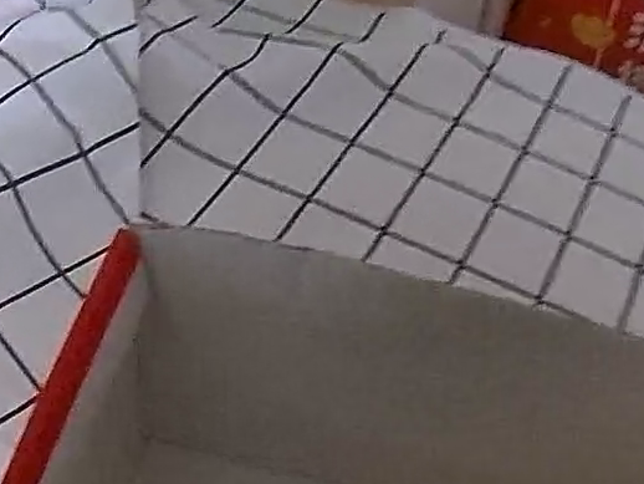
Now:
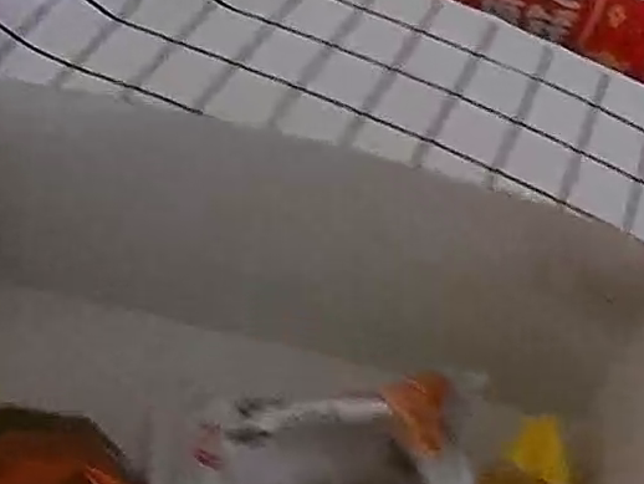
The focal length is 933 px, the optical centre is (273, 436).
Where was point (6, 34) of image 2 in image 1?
[160, 131]
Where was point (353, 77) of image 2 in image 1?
[550, 190]
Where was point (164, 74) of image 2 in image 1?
[344, 183]
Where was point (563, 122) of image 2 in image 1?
out of view
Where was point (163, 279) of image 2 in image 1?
[383, 459]
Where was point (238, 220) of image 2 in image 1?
[487, 404]
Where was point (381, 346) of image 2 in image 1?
out of view
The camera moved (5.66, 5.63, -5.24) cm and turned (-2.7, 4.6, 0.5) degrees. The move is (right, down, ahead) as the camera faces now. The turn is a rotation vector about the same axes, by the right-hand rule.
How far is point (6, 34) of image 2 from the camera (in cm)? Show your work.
Match in image 1: (160, 131)
Lens distortion: too large to triangulate
Depth ≈ 46.5 cm
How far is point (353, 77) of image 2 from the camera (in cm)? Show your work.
Match in image 1: (550, 190)
Lens distortion: too large to triangulate
Depth ≈ 48.8 cm
